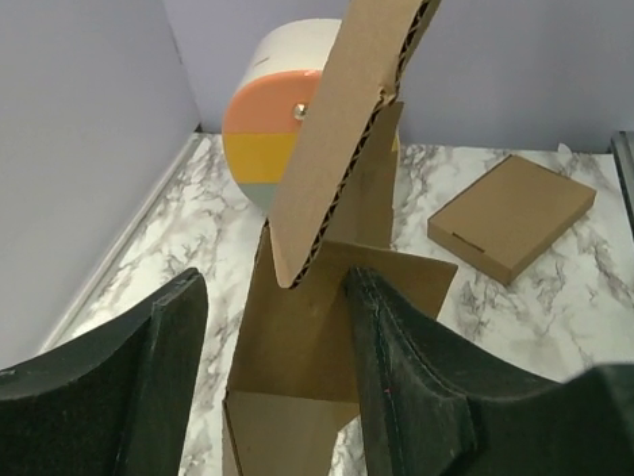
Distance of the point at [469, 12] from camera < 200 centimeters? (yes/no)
yes
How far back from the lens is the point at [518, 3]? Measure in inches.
~29.6 inches
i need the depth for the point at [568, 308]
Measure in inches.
~25.4 inches
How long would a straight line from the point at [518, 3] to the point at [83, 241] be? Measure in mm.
~717 millimeters
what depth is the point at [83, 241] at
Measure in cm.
~76.0 centimeters
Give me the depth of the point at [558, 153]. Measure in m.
~0.851 meters
